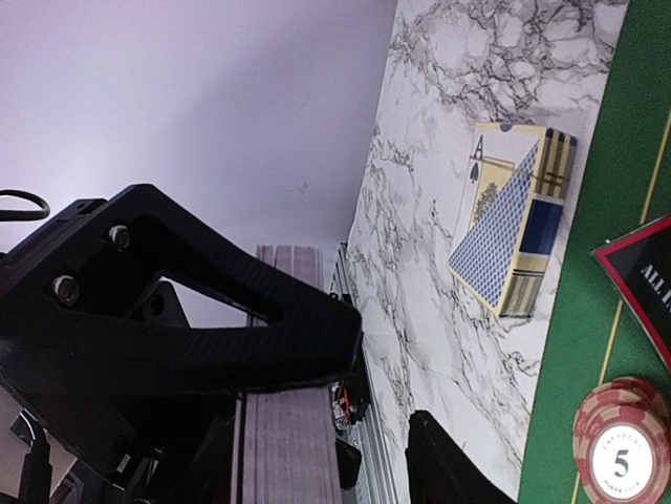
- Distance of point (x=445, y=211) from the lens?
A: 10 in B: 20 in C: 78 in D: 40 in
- A
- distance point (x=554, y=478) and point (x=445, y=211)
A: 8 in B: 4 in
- A
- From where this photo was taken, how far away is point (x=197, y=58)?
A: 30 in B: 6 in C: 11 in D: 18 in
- D
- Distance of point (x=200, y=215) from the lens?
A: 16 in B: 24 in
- B
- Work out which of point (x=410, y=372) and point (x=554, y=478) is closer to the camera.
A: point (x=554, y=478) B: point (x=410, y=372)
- A
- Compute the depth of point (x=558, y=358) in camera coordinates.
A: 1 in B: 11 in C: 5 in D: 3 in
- C
